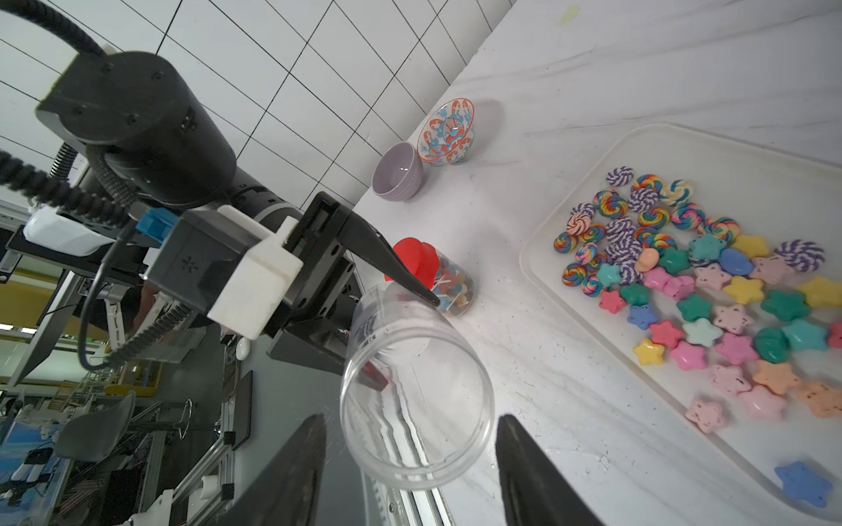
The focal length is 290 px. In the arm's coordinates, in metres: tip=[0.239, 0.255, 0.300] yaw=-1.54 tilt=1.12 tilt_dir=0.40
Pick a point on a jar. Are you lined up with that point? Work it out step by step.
Jar: pixel (442, 276)
Spot straight below the gripper: (467, 435)
Error right in the picture: about -0.104 m
Error up in the picture: about 0.173 m
Picture right, in the arm's axes = (cos(yaw), sin(yaw)) = (cos(-1.54), sin(-1.54)) = (0.031, -1.000)
Picture up, in the arm's axes = (-sin(yaw), cos(yaw)) = (1.000, 0.031)
Move = error right * picture right + error up * picture up = -0.104 * (0.031, -1.000) + 0.173 * (1.000, 0.031) = (0.170, 0.109) m
Goal = tip + move = (0.239, 0.255) + (0.170, 0.109) = (0.409, 0.364) m
Distance to move = sqrt(0.170^2 + 0.109^2) = 0.202 m
Lined up (within 0.02 m)? 0.202 >= 0.02, so no
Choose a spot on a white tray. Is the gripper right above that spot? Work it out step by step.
White tray: pixel (755, 189)
Spot straight below the gripper: (467, 435)
Error right in the picture: about 0.198 m
Error up in the picture: about 0.193 m
Picture right, in the arm's axes = (cos(yaw), sin(yaw)) = (cos(-1.54), sin(-1.54)) = (0.031, -1.000)
Picture up, in the arm's axes = (-sin(yaw), cos(yaw)) = (1.000, 0.031)
Move = error right * picture right + error up * picture up = 0.198 * (0.031, -1.000) + 0.193 * (1.000, 0.031) = (0.199, -0.192) m
Goal = tip + move = (0.239, 0.255) + (0.199, -0.192) = (0.438, 0.063) m
Distance to move = sqrt(0.199^2 + (-0.192)^2) = 0.277 m
Lined up (within 0.02 m)? 0.277 >= 0.02, so no
